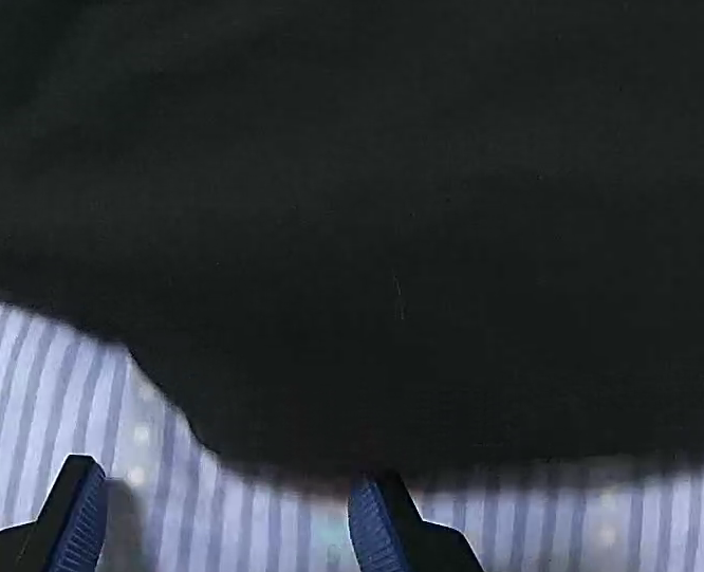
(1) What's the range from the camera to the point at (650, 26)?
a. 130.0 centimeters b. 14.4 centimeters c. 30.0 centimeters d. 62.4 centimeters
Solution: b. 14.4 centimeters
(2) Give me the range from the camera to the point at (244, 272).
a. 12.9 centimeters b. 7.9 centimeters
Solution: a. 12.9 centimeters
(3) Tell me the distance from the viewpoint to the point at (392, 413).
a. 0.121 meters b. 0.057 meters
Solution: a. 0.121 meters
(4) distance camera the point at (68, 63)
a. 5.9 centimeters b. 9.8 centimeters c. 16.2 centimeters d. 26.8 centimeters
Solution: c. 16.2 centimeters
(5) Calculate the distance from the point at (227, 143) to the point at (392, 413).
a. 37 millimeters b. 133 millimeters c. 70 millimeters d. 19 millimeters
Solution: c. 70 millimeters
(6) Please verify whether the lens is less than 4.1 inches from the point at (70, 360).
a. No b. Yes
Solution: a. No
